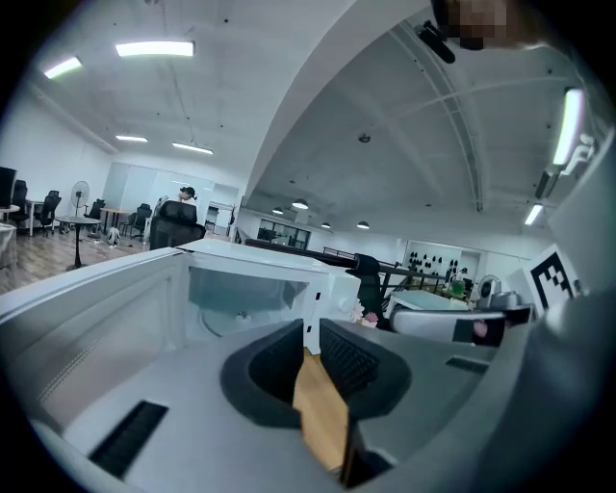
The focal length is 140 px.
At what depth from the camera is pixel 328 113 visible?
166.7cm

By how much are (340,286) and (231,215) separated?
4.605 metres

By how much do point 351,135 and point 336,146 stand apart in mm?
392

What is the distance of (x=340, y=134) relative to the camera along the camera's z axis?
2.021 m

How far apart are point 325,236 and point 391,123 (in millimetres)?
4831

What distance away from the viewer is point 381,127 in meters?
1.689

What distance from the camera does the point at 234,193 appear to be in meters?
4.126

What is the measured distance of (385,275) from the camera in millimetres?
1527

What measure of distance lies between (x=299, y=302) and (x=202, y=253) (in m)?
0.272

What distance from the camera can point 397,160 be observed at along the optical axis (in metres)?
2.254

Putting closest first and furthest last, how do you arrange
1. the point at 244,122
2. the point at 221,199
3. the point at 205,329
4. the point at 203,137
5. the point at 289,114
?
the point at 205,329
the point at 289,114
the point at 244,122
the point at 203,137
the point at 221,199

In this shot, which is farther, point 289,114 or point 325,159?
point 325,159

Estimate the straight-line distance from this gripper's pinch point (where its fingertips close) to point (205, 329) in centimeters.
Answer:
35.6

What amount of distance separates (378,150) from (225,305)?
3016 mm

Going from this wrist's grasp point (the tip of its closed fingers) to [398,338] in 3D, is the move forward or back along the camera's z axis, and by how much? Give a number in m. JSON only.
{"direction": "back", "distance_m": 0.049}

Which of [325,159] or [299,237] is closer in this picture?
[325,159]

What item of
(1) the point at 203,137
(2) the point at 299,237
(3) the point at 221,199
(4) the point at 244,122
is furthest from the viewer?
(2) the point at 299,237

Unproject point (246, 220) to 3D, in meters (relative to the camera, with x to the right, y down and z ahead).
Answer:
(-2.411, -1.080, 5.391)

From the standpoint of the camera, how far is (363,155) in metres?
2.385

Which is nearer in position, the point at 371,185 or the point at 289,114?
the point at 289,114

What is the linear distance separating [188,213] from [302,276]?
130.5cm

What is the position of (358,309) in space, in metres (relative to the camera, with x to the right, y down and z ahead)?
(0.180, 0.223, 0.484)

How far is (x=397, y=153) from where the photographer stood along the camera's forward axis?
209.6 cm

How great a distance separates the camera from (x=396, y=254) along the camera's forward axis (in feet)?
18.160

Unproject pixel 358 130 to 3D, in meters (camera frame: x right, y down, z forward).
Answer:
(0.790, -1.852, 1.863)

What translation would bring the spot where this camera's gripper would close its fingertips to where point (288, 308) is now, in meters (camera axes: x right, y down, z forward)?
(-0.074, 0.146, 0.341)

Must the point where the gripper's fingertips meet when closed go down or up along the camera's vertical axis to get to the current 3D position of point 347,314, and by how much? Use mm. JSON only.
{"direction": "down", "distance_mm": 127}
